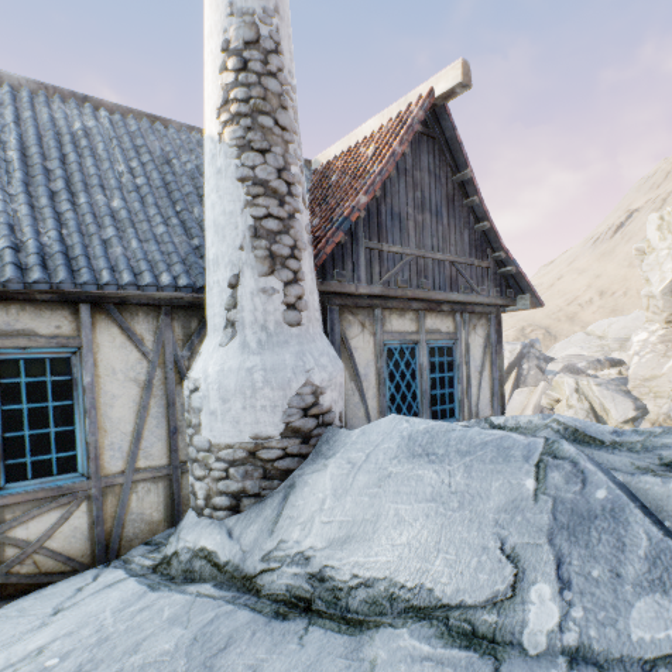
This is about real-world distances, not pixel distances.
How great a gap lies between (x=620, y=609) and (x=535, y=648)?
20.8 inches

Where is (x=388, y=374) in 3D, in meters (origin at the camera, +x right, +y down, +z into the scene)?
(0.76, 0.57, 6.29)

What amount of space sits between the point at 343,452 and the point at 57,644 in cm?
245

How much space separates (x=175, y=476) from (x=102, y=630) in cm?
209

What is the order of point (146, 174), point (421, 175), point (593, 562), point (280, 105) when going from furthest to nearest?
point (421, 175)
point (146, 174)
point (280, 105)
point (593, 562)

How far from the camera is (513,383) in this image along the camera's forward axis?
108 feet

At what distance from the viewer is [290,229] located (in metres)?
4.76

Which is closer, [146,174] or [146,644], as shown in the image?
[146,644]

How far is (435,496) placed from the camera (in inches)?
130

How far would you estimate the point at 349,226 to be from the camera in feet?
17.9

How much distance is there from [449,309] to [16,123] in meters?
6.06

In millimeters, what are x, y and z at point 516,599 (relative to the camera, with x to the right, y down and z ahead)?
(1093, 1596, 2550)

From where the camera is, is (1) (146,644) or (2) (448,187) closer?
(1) (146,644)

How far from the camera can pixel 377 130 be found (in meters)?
7.35

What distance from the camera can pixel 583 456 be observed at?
3.15 meters

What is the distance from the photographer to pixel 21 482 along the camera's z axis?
14.1 ft

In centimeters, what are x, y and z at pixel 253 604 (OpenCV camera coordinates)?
(-60, 199, 320)

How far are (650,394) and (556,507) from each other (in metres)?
29.6

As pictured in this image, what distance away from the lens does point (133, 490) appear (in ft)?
15.9

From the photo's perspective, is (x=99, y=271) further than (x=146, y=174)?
No

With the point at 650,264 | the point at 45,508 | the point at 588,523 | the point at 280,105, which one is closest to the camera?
the point at 588,523

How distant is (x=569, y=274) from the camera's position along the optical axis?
231ft

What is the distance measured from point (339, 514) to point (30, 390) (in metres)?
3.18
